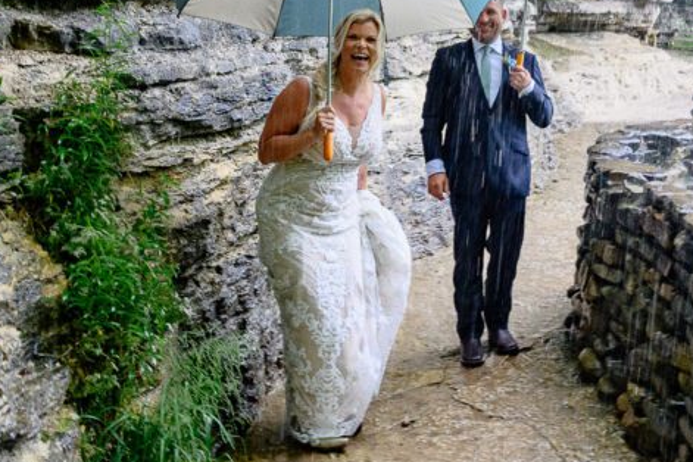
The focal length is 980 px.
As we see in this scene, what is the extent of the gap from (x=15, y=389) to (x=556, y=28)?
14.0 meters

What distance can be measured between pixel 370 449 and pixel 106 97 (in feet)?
6.43

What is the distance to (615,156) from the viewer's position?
689cm

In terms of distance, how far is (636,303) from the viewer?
4840mm

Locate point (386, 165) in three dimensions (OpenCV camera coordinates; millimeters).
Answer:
(300, -490, 7328)

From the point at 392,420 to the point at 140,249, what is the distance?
1.59 meters

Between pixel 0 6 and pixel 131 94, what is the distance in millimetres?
630

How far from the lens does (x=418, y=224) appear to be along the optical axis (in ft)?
25.5

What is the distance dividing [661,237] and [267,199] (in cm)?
186

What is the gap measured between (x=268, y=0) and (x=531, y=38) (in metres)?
11.4

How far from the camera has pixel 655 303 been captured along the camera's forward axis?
458 centimetres

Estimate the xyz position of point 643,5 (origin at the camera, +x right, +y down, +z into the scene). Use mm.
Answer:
(5241, -3987, 16630)

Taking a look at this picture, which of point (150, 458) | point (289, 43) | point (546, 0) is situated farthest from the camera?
point (546, 0)

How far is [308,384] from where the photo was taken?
4448 millimetres

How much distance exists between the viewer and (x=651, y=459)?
4.40 metres

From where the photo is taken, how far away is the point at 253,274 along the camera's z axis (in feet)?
17.0

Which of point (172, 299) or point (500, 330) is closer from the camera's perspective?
point (172, 299)

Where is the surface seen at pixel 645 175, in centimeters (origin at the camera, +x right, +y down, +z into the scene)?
(168, -31, 536)

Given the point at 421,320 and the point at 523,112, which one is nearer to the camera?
the point at 523,112

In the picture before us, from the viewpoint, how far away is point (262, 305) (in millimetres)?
5253

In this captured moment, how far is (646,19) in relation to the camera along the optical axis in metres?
16.8

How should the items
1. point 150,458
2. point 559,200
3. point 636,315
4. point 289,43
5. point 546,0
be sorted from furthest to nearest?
point 546,0, point 559,200, point 289,43, point 636,315, point 150,458
